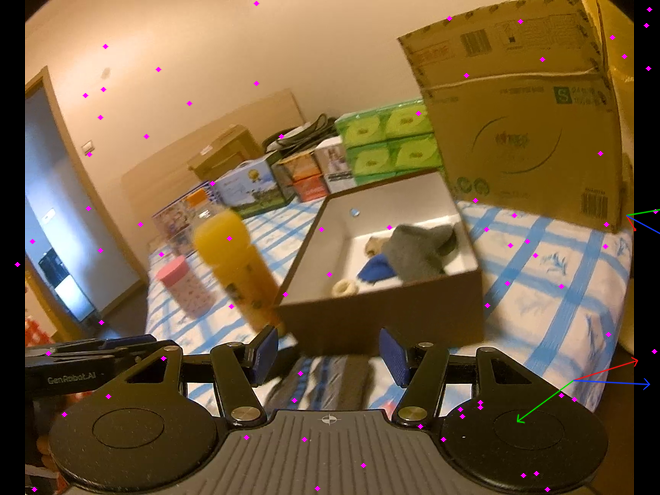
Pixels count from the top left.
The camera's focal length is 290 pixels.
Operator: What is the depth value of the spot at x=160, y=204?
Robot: 156.8 cm
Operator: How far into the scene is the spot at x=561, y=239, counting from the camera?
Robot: 36.4 cm
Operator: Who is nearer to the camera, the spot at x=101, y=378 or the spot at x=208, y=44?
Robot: The spot at x=101, y=378
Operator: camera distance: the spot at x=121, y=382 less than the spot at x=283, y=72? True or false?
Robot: True
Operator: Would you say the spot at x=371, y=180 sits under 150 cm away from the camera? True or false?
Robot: True
